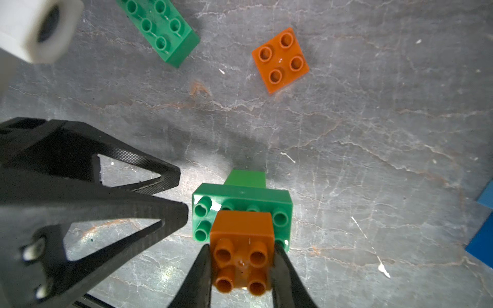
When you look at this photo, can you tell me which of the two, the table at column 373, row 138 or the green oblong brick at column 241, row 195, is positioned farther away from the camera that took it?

table

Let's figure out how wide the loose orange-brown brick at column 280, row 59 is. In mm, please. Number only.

32

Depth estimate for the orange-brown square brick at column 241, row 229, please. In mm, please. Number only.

86

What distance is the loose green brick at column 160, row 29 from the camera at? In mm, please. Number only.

132

